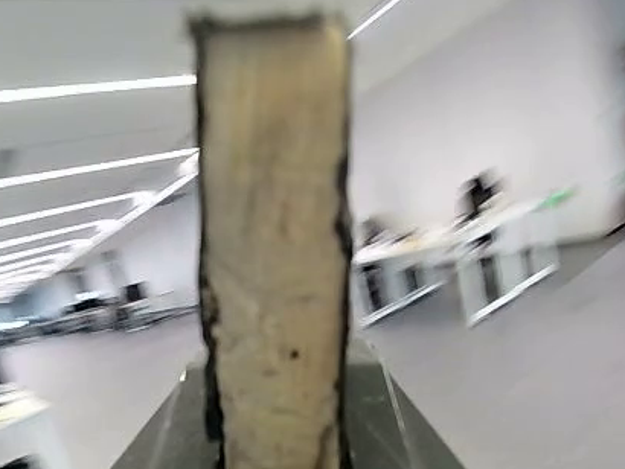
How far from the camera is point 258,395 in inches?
2.23

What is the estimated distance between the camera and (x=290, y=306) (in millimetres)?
56

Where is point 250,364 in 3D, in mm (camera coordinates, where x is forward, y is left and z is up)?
(56, 8, -16)

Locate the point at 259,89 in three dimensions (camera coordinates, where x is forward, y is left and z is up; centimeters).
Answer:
(5.1, 0.6, 1.5)

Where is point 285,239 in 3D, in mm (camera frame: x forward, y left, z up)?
(55, 3, -1)

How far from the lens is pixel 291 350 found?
0.056 meters

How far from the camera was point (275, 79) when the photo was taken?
51 mm

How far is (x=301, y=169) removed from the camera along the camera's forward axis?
53mm

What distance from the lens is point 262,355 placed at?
56 mm

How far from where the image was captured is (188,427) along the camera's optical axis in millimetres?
65

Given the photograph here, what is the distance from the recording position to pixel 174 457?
60mm

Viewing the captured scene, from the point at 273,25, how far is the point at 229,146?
0.041 feet

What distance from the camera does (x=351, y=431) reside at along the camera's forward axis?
63 millimetres
